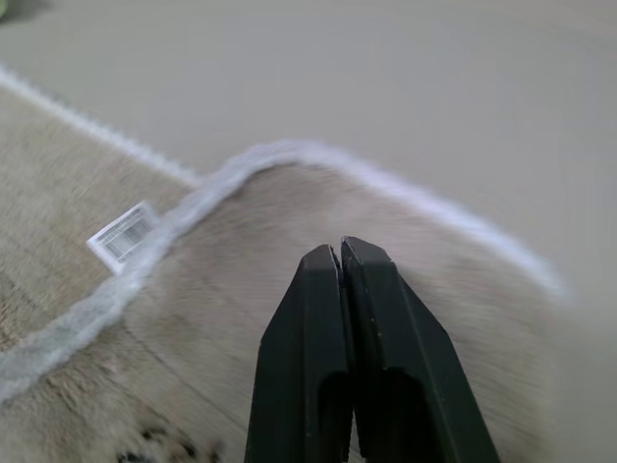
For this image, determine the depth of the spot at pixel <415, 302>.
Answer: 3in
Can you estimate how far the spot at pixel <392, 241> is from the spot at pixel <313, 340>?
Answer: 3in
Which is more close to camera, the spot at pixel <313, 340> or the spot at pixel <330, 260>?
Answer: the spot at pixel <313, 340>
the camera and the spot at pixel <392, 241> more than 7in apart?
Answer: no
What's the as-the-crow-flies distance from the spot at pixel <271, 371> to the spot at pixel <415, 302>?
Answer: 1in
